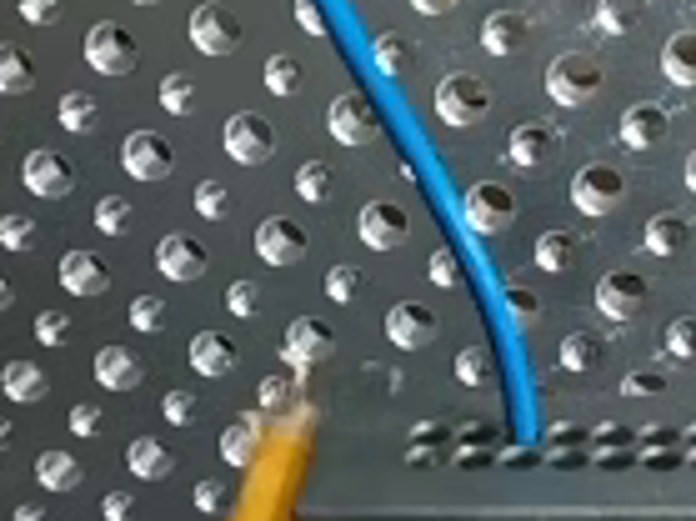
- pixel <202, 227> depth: 28 cm
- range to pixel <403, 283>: 28 cm
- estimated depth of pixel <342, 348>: 28 cm
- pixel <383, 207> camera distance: 28 cm
